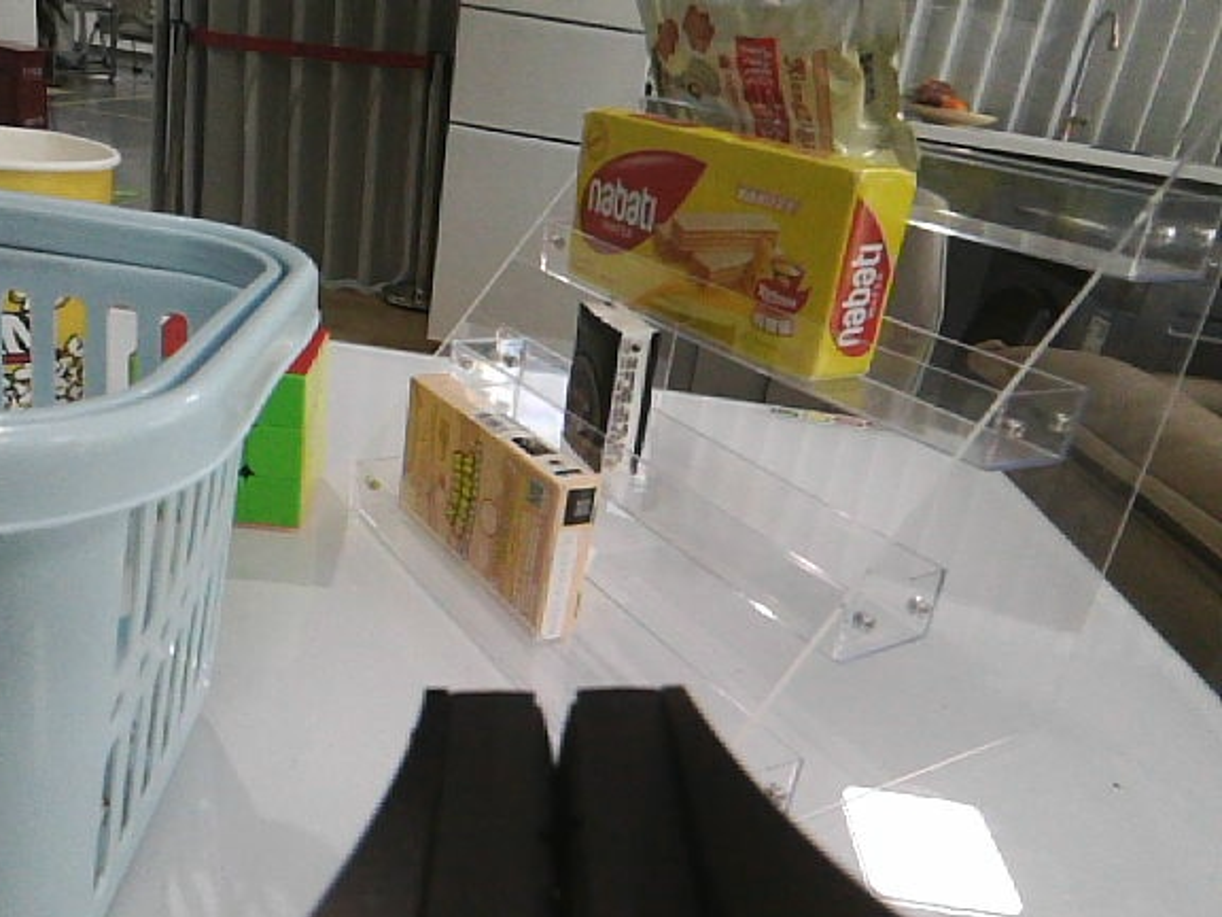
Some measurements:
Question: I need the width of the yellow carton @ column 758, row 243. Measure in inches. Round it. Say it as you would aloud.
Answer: Four inches.

